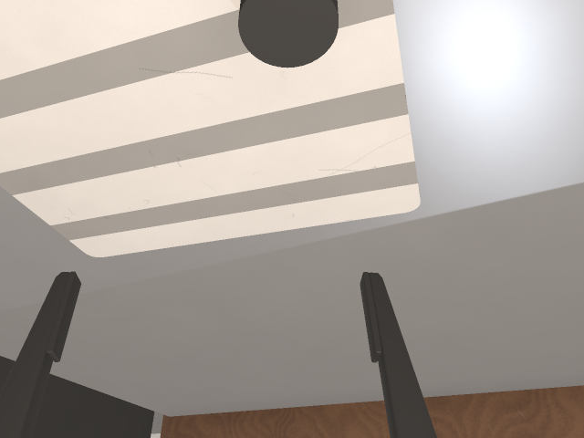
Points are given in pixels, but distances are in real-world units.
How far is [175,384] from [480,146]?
49.2 cm

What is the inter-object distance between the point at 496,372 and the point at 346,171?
381 millimetres

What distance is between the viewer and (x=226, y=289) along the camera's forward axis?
0.373 meters

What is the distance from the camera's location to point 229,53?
192mm

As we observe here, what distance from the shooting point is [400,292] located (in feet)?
1.221

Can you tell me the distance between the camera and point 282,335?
1.481 ft

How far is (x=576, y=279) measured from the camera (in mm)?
351

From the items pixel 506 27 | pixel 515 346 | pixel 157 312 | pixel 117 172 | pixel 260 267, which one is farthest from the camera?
pixel 515 346

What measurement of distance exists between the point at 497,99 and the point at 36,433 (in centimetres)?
63.7

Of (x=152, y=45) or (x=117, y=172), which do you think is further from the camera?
(x=117, y=172)

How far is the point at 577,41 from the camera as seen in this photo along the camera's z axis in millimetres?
191

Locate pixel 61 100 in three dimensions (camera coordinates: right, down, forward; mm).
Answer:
(-102, -52, 213)

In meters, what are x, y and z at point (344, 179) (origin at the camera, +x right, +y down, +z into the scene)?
(0.027, -0.021, 0.258)

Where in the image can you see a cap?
[288,29]

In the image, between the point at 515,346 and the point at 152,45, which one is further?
the point at 515,346

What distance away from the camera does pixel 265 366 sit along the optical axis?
1.739 ft

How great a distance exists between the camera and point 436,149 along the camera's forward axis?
240mm

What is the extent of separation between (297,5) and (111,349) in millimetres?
436
